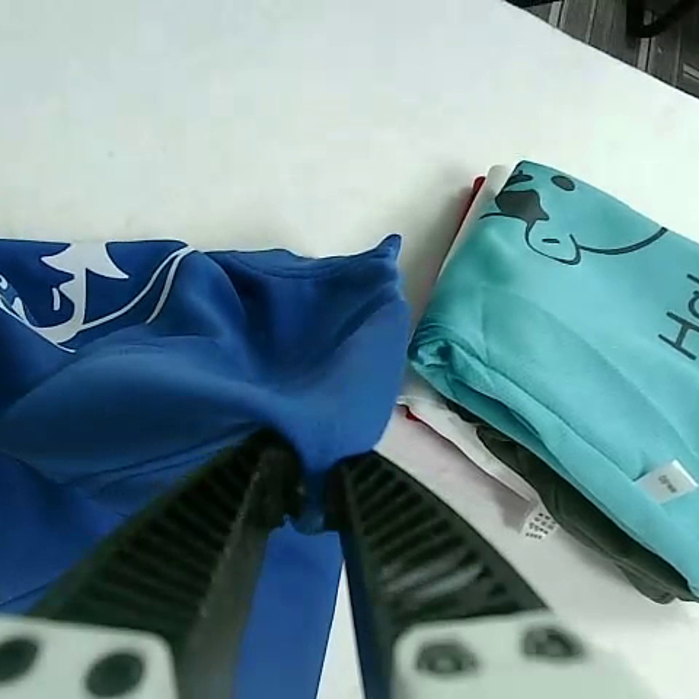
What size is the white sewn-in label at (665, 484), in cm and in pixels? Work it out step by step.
Actual size ~ 1.5 cm
Opposite edges: (649, 493), (687, 472)
Size in pixels = sqrt((687 - 649)**2 + (493 - 472)**2) = 43 px
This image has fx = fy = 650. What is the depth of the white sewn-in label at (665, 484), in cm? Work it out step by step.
Depth = focal length * actual size / size in pixels = 650 * 1.5 / 43 = 22.7 cm
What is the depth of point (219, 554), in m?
0.095
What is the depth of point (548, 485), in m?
0.261
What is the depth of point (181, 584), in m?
0.089
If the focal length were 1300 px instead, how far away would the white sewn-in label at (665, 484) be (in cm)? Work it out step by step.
Depth = focal length * actual size / size in pixels = 1300 * 1.5 / 43 = 45.3 cm
